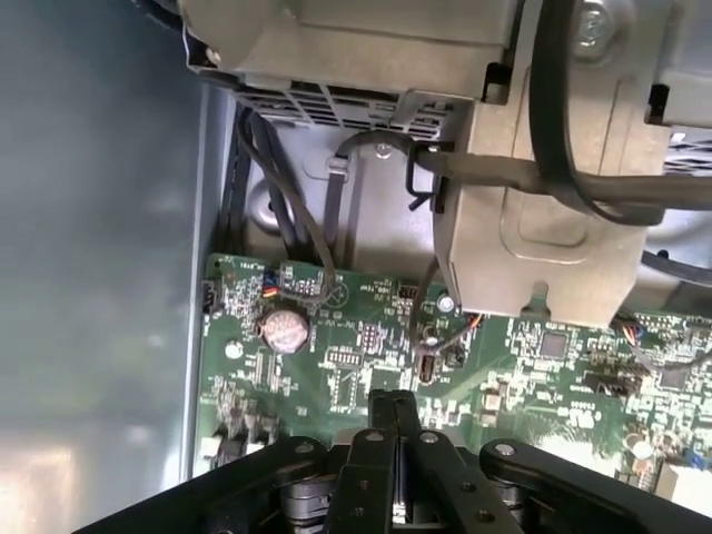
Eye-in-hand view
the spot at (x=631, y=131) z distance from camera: 107 mm
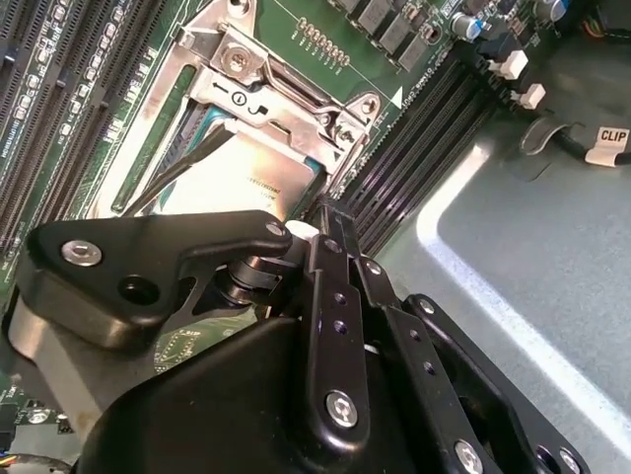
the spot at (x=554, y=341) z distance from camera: 139 mm
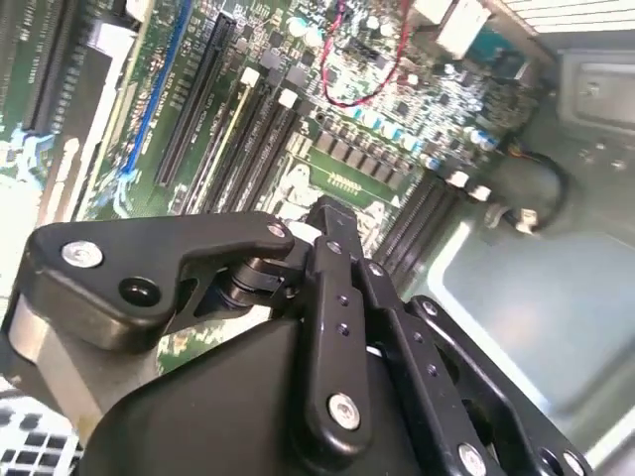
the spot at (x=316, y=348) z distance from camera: 74 mm
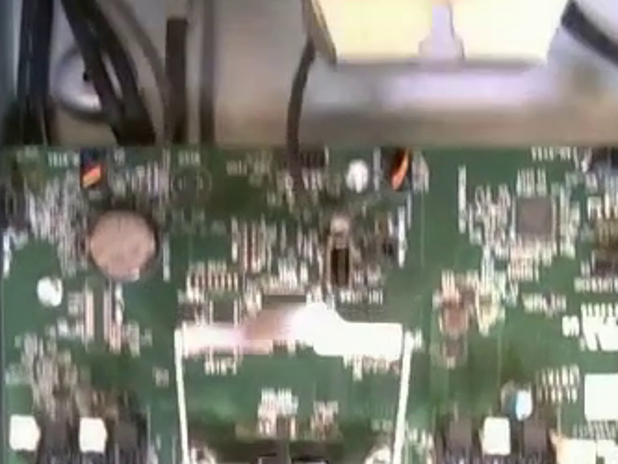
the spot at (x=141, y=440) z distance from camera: 220 mm
